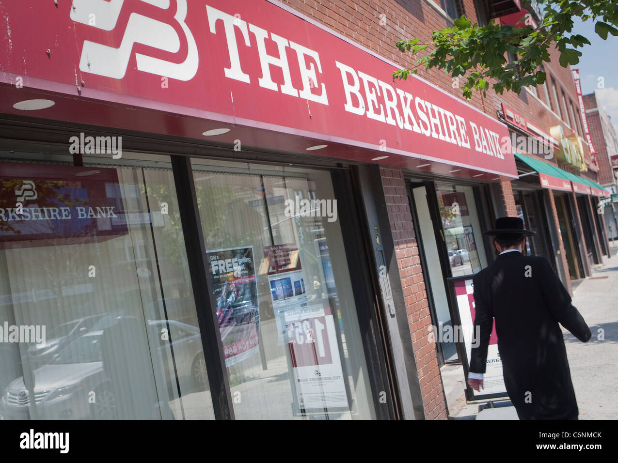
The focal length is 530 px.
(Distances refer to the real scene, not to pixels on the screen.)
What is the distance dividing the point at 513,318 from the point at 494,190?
22.3 feet

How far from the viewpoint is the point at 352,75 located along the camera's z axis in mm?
4889

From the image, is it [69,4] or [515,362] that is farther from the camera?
[515,362]

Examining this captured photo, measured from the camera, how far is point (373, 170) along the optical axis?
590 centimetres

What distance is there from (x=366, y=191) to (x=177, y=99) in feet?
10.3

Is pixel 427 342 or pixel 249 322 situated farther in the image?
pixel 427 342

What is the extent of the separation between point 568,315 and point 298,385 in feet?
7.43

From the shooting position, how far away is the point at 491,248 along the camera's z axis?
9974 millimetres

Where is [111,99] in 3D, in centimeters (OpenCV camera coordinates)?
(-94, -63, 254)

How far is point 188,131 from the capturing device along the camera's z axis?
3342 millimetres

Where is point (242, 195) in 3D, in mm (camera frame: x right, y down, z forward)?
(-559, -298, 4471)

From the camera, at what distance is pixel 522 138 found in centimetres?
1332

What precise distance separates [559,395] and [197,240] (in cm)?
272

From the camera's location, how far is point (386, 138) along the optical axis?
5216 millimetres

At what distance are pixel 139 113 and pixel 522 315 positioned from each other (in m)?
2.86

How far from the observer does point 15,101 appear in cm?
237

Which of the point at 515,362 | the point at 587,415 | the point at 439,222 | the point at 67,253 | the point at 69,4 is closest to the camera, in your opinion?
the point at 69,4

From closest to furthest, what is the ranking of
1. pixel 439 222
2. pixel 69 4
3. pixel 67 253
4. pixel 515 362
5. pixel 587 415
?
pixel 69 4 → pixel 67 253 → pixel 515 362 → pixel 587 415 → pixel 439 222

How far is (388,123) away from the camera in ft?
17.5

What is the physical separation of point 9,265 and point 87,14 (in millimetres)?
1332

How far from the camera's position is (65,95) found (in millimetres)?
2365

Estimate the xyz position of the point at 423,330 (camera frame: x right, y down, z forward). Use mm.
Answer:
(1303, 1129, 6082)

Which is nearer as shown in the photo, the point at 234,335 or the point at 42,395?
the point at 42,395
